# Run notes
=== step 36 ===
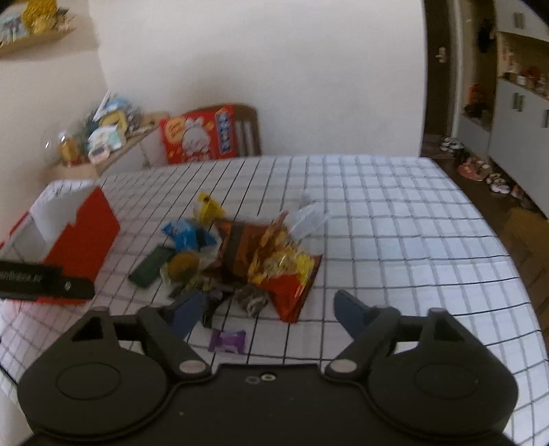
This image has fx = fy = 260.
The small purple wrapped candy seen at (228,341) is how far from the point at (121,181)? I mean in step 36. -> 61.2 centimeters
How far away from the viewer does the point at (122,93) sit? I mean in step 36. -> 103.0 centimeters
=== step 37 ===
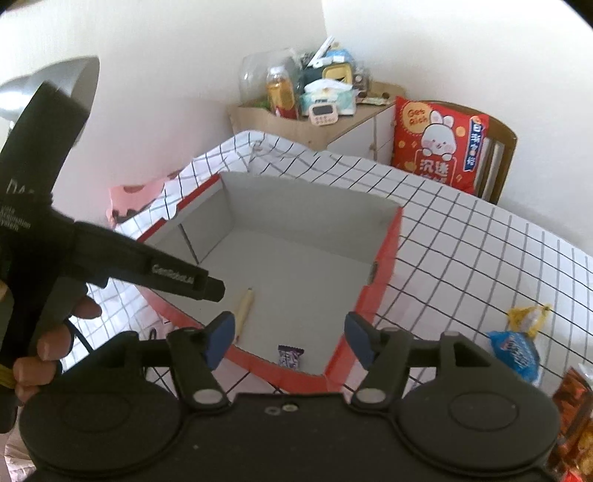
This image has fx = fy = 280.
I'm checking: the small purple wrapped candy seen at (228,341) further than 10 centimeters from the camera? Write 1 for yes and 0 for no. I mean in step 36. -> 1
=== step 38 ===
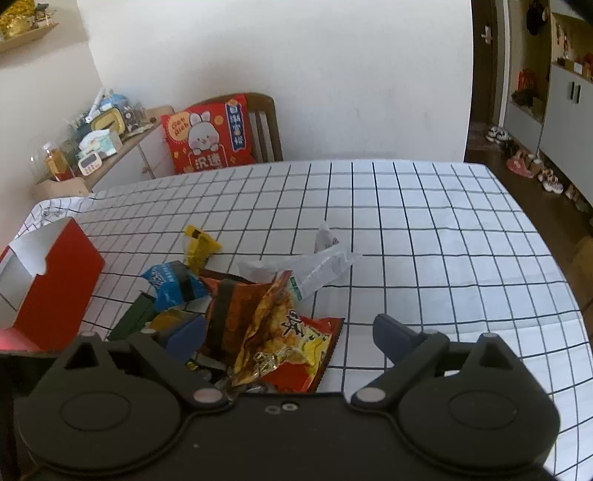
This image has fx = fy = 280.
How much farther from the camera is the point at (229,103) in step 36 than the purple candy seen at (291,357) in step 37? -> 79.1 centimeters
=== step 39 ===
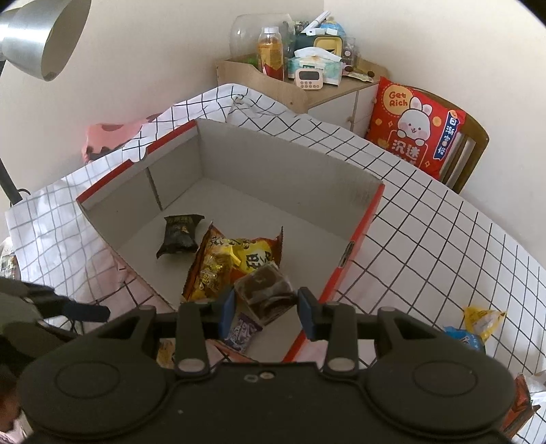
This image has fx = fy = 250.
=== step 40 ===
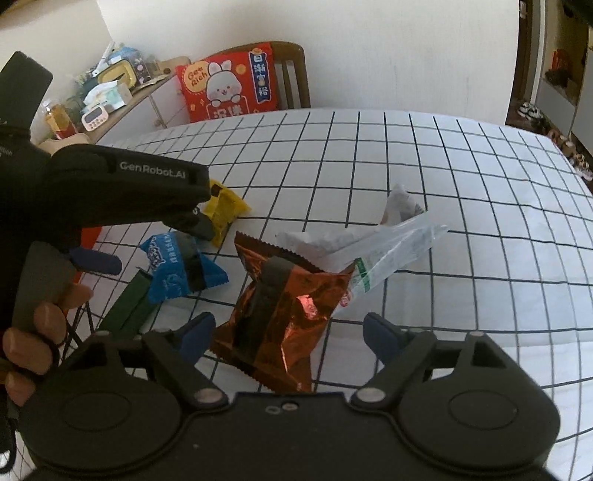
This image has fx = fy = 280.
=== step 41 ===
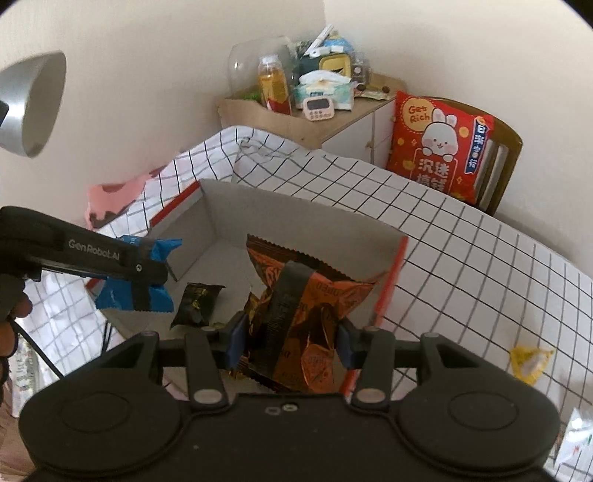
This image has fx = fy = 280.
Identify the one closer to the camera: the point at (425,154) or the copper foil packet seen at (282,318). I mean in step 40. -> The copper foil packet seen at (282,318)
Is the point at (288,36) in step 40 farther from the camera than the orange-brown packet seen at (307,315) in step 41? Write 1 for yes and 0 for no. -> 1
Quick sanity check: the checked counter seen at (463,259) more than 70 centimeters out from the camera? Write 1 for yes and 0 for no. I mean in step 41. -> 0
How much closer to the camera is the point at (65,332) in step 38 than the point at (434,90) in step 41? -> 48.6 centimeters
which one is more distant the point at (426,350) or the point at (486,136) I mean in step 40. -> The point at (486,136)
